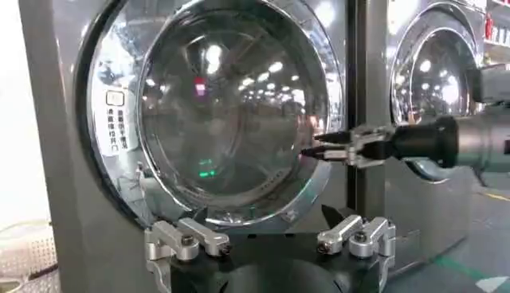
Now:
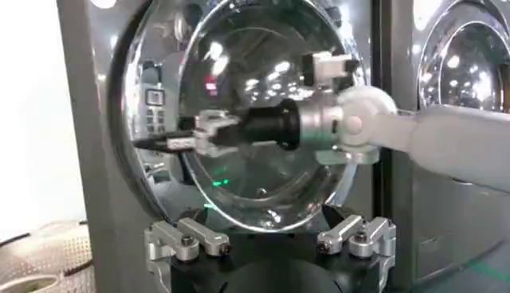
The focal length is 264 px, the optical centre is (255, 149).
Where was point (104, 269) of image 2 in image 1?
[71, 273]
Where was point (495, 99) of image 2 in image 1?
[462, 102]
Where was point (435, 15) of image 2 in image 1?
[407, 20]
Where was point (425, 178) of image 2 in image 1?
[397, 178]
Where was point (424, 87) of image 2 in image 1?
[397, 90]
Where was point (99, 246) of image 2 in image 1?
[64, 249]
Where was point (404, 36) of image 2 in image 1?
[378, 39]
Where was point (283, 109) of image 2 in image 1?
moved
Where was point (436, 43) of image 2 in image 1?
[408, 47]
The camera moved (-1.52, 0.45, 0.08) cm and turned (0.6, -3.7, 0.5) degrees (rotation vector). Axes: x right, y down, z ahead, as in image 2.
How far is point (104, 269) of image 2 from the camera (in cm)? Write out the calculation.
Same point in image 1: (71, 273)
Lens distortion: small
Without the rotation = (71, 273) rotated by (-0.6, 3.7, -0.5) degrees = (96, 273)
Parallax in x = 96 − 104 = -8 px, too small to triangulate
Depth by eye ≈ 42.8 cm
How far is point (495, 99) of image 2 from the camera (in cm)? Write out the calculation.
Same point in image 1: (462, 102)
Lens distortion: small
Without the rotation = (462, 102) rotated by (-0.6, 3.7, -0.5) degrees = (490, 100)
Parallax in x = 490 − 495 = -5 px, too small to triangulate
Depth by eye ≈ 88.5 cm
